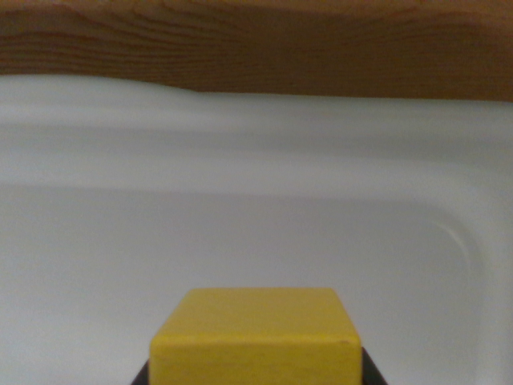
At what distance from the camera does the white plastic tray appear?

Around 34.7 centimeters

